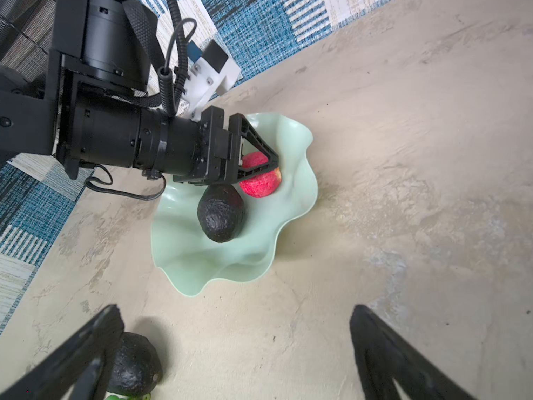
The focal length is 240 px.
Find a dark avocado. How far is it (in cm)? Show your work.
Location: (222, 210)
Opposite edges: (197, 213), (245, 213)
Size in the image = 245 - 197 = 48 px
Real size ≈ 5.8 cm
Distance = focal length × real size / size in the image = 240 × 5.8 / 48 = 29.0 cm
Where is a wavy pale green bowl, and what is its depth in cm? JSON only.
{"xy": [194, 260], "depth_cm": 28.1}
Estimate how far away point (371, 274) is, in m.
0.206
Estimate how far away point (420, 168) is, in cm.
23.1
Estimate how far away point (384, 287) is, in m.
0.196
